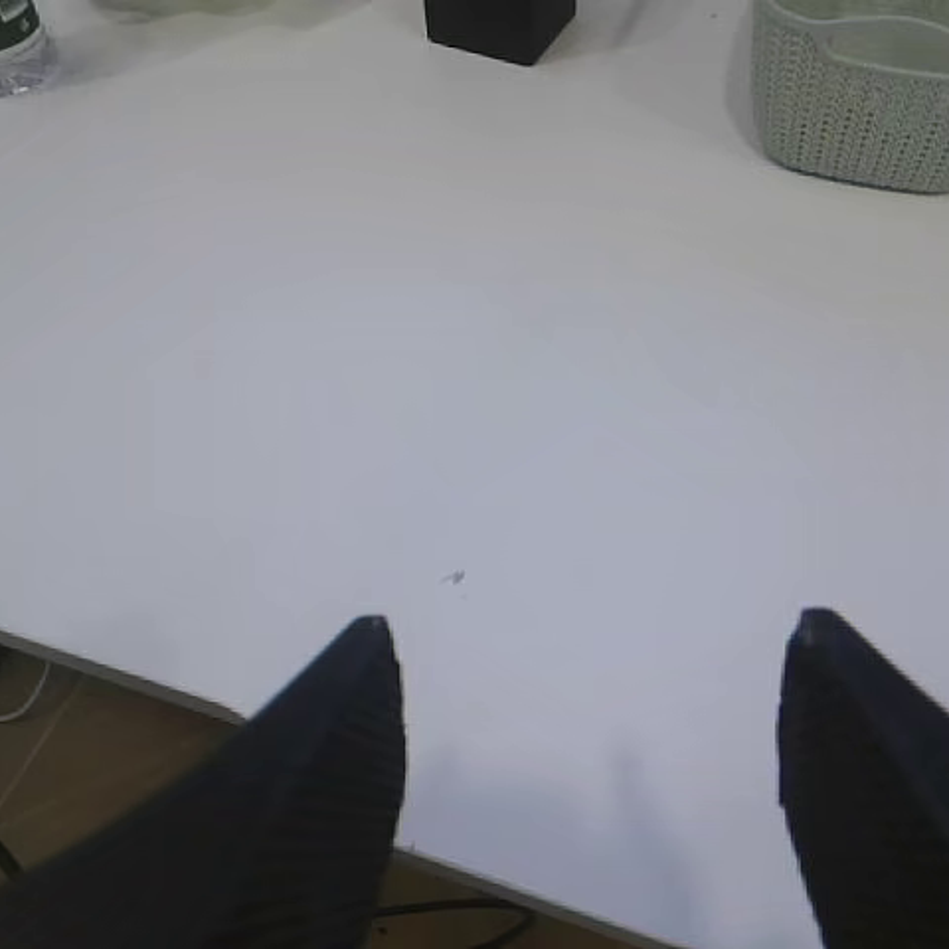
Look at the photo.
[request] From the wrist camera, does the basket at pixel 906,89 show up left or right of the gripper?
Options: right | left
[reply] right
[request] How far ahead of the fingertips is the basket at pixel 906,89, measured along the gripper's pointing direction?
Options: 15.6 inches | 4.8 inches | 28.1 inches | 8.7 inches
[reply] 15.6 inches
